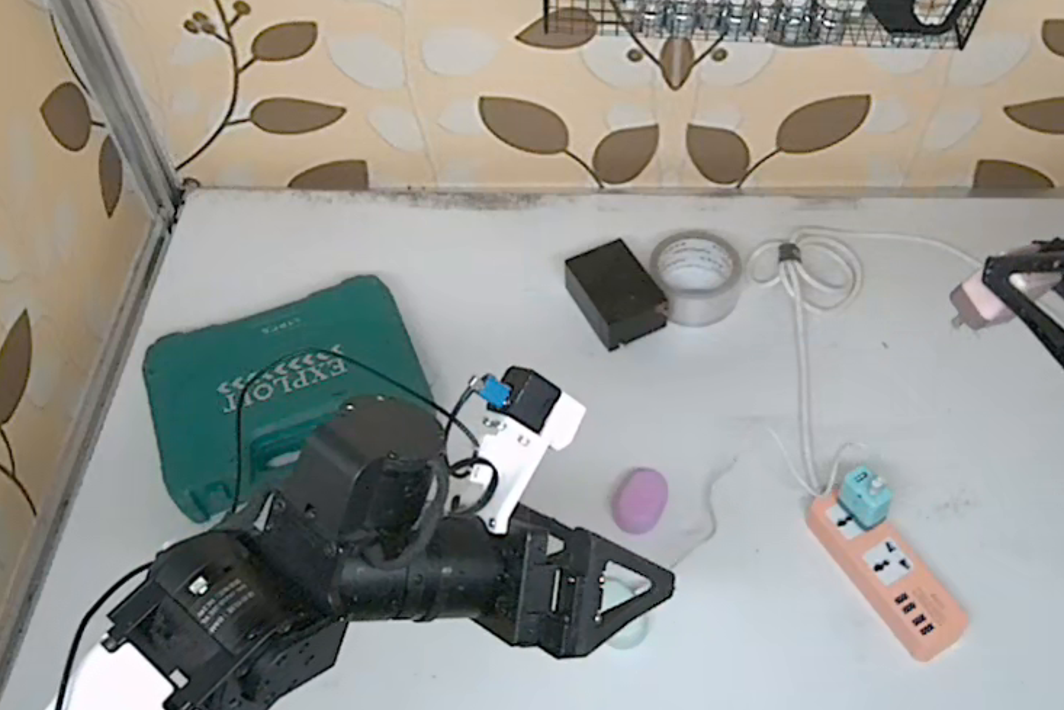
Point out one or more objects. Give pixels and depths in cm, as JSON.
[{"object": "white charging cable", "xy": [765, 460], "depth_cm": 99.8}, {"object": "black box", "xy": [624, 302], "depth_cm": 107.9}]
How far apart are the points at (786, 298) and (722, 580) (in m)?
0.302
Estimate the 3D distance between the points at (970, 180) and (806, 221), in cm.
21.5
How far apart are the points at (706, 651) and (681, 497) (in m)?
0.144
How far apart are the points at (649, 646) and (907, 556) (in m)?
0.234
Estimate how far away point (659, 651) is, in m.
0.896
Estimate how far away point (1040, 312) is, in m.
0.549
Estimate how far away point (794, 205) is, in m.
1.219
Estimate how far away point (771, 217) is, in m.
1.225
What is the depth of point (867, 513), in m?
0.904
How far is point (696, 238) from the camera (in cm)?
113.7
